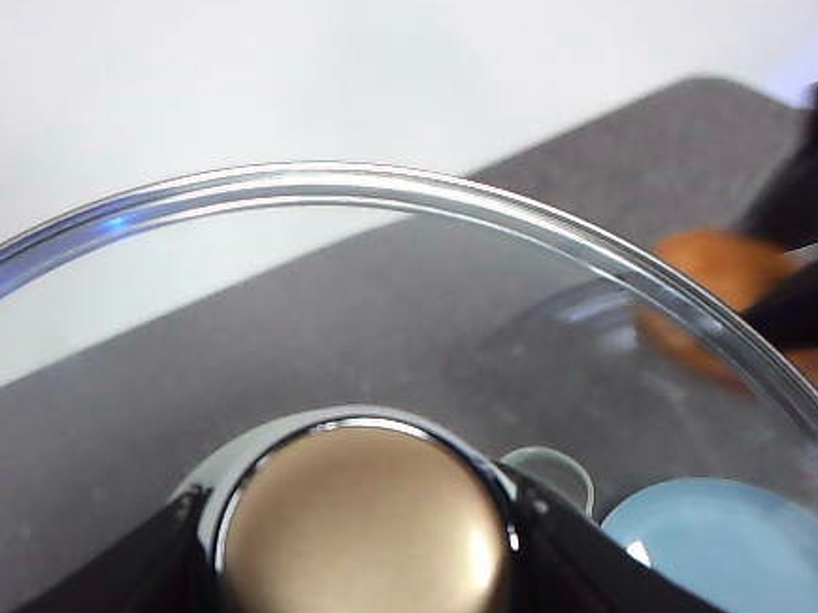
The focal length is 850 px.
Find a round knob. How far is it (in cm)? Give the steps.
Location: (366, 563)
Endpoints: (223, 572), (507, 572)
Apparent size = 507 - 223 = 284 px
Physical size ≈ 3.4 cm
Depth = focal length * physical size / apparent size = 850 * 3.4 / 284 = 10.2 cm
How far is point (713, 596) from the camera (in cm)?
59.6
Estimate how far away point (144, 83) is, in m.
0.782
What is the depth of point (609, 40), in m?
1.077
